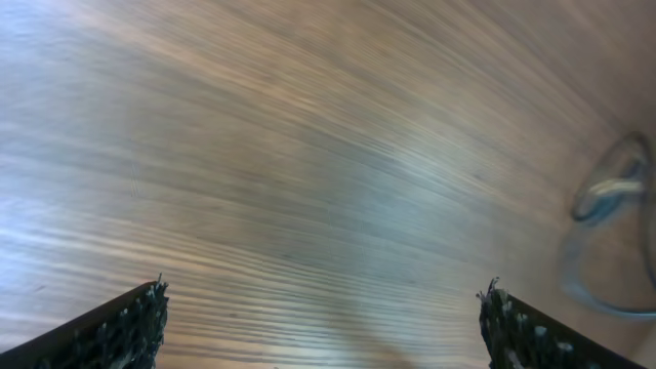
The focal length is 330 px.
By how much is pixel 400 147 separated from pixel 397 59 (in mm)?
78

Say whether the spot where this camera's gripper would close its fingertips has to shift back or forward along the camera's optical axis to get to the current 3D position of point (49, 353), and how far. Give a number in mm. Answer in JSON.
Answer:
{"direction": "back", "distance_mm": 38}

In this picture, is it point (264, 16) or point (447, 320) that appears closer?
point (264, 16)

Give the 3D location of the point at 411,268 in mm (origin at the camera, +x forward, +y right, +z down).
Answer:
(374, 93, 93)

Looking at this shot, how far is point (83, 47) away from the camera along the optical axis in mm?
204

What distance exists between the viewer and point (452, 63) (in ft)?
1.007

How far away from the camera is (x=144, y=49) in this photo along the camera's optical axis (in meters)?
0.216

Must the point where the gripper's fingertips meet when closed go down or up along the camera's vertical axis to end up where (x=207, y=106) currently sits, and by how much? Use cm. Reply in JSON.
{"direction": "up", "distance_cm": 9.2}

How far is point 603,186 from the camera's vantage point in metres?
0.464

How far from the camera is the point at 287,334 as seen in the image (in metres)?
0.340

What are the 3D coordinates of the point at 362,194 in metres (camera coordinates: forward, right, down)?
(0.317, 0.032, 0.008)

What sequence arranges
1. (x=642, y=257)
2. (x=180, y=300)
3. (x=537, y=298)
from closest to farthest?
(x=180, y=300) → (x=537, y=298) → (x=642, y=257)

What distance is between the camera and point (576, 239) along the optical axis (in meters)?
0.482

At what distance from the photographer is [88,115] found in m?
0.217

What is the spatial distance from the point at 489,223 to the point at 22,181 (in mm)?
438

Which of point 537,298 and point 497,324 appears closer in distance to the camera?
point 497,324

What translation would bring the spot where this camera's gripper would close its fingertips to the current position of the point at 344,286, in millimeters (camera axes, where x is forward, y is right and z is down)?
(252, 18, 72)

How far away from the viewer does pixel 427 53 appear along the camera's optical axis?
0.965 ft

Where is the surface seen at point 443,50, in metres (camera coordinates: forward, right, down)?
(0.299, 0.103, -0.122)

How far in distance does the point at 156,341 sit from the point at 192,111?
184mm

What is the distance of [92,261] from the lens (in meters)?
0.247

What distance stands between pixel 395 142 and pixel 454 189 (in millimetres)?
99

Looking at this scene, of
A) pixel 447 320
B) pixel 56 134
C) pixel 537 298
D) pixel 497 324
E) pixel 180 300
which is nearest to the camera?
pixel 497 324

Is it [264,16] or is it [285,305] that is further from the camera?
[285,305]

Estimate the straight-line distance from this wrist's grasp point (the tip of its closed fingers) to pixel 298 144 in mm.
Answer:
196

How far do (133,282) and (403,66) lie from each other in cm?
28.7

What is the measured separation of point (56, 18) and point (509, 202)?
0.449 meters
